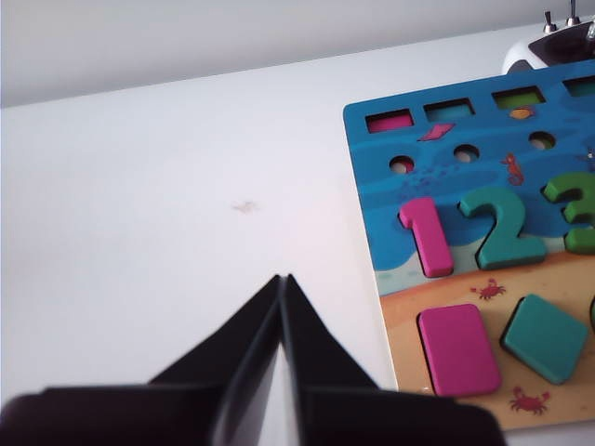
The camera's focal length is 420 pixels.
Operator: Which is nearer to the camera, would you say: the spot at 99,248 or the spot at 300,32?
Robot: the spot at 99,248
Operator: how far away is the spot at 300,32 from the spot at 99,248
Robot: ~0.31 m
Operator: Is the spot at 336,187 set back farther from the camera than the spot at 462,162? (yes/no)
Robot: yes
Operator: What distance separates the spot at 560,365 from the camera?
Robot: ~0.15 m
